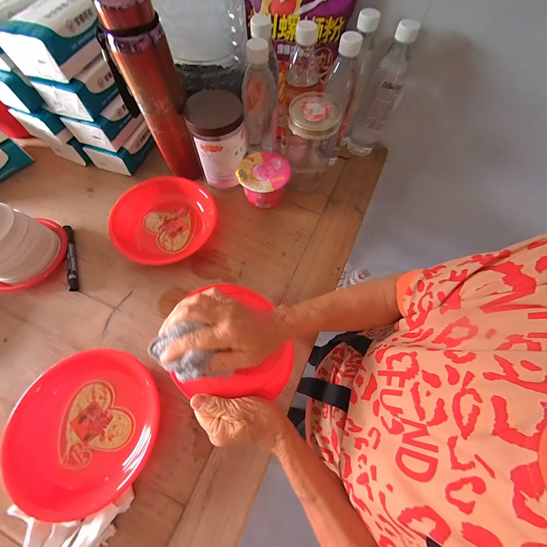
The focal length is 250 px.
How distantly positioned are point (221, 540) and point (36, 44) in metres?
0.71

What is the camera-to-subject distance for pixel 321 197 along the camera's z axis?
528 mm

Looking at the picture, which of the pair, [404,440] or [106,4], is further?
[106,4]

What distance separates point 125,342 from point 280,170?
1.325 feet

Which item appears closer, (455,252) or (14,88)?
(14,88)

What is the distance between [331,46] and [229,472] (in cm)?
70.6

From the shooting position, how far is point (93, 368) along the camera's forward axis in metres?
0.38

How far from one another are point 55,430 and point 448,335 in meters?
0.51

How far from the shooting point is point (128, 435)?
0.35m

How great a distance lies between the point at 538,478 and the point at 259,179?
46.6 cm

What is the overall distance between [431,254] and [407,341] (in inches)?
25.46

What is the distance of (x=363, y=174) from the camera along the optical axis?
0.56 meters

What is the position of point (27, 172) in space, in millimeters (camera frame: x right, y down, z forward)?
(-531, -217, 537)

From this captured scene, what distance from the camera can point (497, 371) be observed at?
0.18 m

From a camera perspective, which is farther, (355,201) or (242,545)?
(242,545)

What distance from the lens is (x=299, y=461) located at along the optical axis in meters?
0.28

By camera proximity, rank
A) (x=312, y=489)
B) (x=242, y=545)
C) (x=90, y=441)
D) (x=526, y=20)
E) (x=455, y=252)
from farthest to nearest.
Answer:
1. (x=242, y=545)
2. (x=455, y=252)
3. (x=526, y=20)
4. (x=90, y=441)
5. (x=312, y=489)

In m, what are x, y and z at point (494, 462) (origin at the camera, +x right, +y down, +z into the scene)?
(0.140, 0.120, 0.158)

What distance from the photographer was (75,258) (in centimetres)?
45.3

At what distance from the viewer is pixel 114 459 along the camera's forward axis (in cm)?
34.0

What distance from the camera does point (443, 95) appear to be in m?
0.45

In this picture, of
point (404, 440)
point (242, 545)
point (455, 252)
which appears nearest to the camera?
point (404, 440)

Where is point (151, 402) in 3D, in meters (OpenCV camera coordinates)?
(-0.176, 0.186, 0.359)
